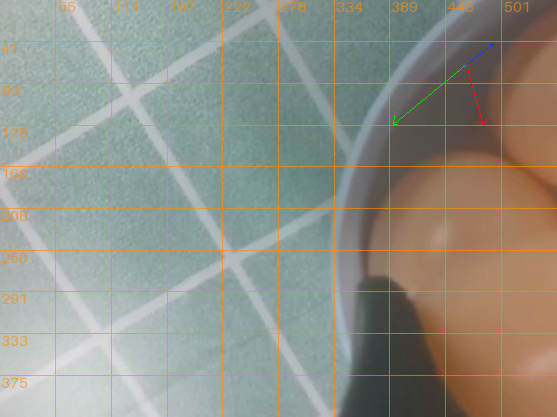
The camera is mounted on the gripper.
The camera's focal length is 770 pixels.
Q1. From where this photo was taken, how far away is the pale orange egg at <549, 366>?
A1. 4.0 inches

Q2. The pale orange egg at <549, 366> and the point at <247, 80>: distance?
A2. 4.2 inches

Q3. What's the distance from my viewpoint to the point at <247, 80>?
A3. 7.3 inches

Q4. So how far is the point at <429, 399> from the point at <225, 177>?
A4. 4.6 inches

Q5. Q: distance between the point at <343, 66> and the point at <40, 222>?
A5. 3.3 inches

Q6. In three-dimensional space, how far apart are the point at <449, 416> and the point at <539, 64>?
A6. 3.7 inches

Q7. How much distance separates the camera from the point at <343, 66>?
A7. 7.2 inches

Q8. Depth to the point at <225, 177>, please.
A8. 7.5 inches

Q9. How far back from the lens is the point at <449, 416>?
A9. 3.0 inches

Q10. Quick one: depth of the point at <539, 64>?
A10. 6.0 inches

